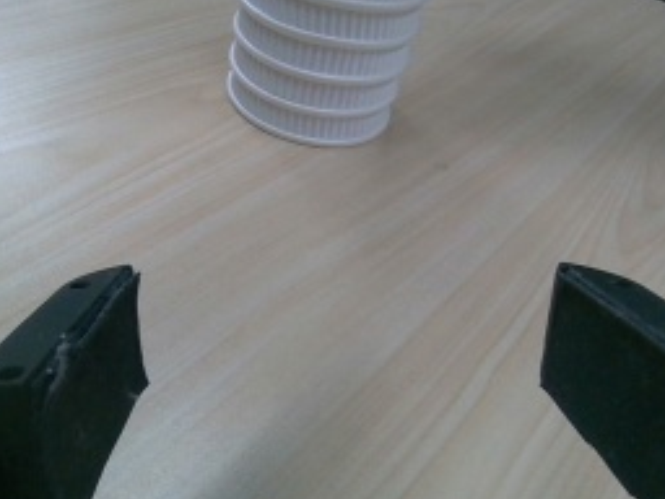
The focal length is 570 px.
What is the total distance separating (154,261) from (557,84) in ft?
0.884

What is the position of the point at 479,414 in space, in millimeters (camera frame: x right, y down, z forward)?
(43, 49, 170)

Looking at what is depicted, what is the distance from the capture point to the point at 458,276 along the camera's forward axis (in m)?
0.210

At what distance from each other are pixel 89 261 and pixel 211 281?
40mm

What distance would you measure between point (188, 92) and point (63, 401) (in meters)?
0.213

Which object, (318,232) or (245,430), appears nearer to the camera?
(245,430)

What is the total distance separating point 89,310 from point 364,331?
0.114m

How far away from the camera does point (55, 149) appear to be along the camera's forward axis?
0.210 m

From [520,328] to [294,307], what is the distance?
3.09 inches

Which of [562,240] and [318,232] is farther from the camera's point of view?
[562,240]

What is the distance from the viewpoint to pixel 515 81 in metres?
0.337

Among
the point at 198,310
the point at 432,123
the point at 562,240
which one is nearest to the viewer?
the point at 198,310

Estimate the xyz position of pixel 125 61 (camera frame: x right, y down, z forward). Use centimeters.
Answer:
(-9.9, -9.0, 26.4)

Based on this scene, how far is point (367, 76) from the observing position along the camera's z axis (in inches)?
9.08

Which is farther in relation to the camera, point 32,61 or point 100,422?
point 32,61

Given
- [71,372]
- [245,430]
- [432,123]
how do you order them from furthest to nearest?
1. [432,123]
2. [245,430]
3. [71,372]

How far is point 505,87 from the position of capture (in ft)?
1.076

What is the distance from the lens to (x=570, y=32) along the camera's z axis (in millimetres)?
412

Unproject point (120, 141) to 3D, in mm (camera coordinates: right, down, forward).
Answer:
(-85, -43, 221)

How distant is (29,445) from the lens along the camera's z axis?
0.201 ft

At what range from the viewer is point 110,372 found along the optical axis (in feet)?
0.268

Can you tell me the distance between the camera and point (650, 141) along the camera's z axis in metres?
0.317

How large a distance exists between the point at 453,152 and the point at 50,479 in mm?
235
